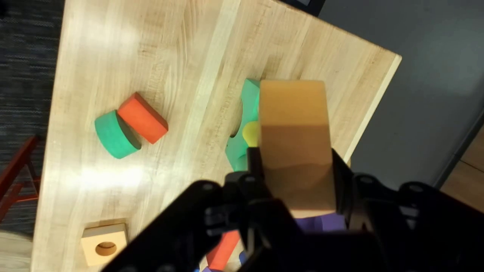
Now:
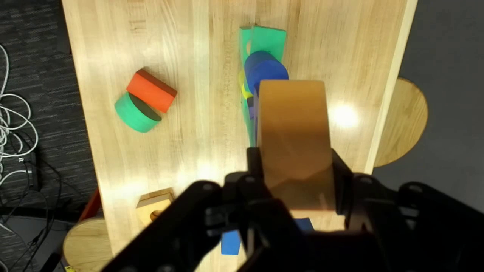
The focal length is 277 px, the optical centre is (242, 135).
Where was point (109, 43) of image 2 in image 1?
[108, 57]
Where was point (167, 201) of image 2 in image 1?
[120, 233]
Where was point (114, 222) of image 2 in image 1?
[43, 250]
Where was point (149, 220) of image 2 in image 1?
[93, 251]
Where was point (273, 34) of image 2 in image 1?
hidden
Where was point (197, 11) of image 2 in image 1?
[211, 53]
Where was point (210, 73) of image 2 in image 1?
[205, 112]
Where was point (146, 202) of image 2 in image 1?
[94, 232]
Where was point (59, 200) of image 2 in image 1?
out of view
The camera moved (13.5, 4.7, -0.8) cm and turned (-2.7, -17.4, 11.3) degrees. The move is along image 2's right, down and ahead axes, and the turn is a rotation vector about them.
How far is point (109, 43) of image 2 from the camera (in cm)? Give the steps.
Same point in image 1: (108, 57)
Lens distortion: small
Without the rotation = (108, 57) rotated by (2.7, 17.4, -11.3) degrees = (187, 69)
Disparity in x = 187 − 109 = 78 px
Pixels from centre = 187 − 242 = -55 px
Depth = (focal length × move right − pixels from centre × move ahead) ÷ disparity = (277 × 13.5 − (-55) × (-0.8)) ÷ 78 = (3739.5 − 44) ÷ 78 = 3695.5 ÷ 78 = 47.4 cm
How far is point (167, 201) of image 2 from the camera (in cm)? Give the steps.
Same point in image 1: (120, 233)
Lens distortion: small
Without the rotation = (120, 233) rotated by (2.7, 17.4, -11.3) degrees = (230, 224)
Disparity in x = 230 − 167 = 63 px
Pixels from centre = 230 − 242 = -12 px
Depth = (focal length × move right − pixels from centre × move ahead) ÷ disparity = (277 × 13.5 − (-12) × (-0.8)) ÷ 63 = (3739.5 − 9.6) ÷ 63 = 3729.9 ÷ 63 = 59.2 cm
